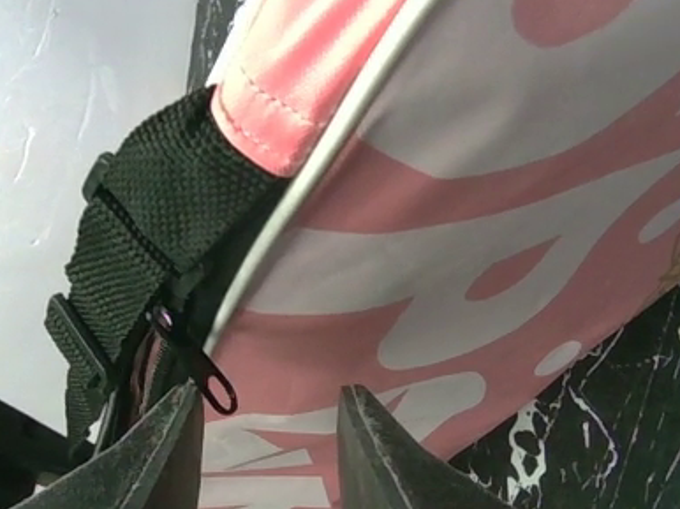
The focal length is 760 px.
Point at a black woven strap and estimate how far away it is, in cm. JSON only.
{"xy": [175, 189], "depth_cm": 11.9}
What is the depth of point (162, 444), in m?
0.107
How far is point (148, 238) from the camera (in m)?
0.127
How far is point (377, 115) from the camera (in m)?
0.105
